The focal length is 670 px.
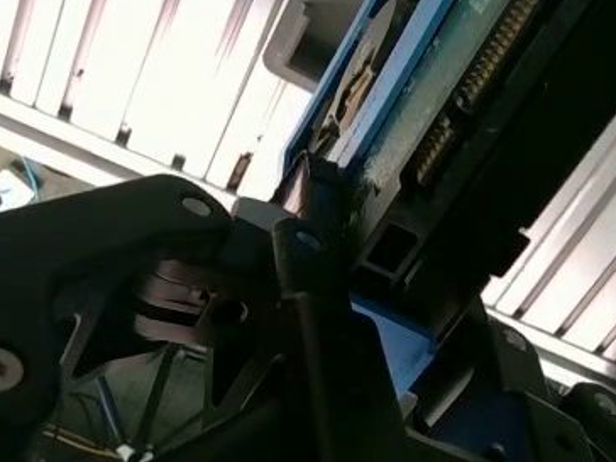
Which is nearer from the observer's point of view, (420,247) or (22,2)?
(420,247)

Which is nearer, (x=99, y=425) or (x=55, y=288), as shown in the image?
(x=55, y=288)

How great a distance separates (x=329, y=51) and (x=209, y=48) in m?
0.08

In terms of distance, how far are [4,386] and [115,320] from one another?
0.04 m

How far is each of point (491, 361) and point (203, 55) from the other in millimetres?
361

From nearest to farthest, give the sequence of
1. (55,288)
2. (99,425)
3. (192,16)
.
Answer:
(55,288), (192,16), (99,425)

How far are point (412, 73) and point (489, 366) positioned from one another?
2.40 inches

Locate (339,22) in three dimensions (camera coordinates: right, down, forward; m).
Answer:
(0.019, -0.124, 0.409)

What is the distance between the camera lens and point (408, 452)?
0.08 meters

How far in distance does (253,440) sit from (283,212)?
5.6cm

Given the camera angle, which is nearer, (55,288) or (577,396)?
(55,288)

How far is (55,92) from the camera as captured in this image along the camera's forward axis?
44.8 cm

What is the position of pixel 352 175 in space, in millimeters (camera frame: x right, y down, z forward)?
(10, -12, 146)

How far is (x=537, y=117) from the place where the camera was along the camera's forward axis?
0.333 feet

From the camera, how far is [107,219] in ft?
0.32

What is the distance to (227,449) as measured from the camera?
75 mm

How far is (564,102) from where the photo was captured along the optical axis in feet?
0.33

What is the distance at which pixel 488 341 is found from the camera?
12.0 cm

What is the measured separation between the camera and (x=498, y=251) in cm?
11.2

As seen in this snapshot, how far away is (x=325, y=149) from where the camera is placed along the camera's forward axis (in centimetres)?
18.6

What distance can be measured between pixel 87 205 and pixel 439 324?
0.06 metres

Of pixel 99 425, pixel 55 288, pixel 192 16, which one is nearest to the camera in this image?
pixel 55 288

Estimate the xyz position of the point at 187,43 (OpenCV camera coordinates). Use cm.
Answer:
(-7.6, -11.8, 43.2)
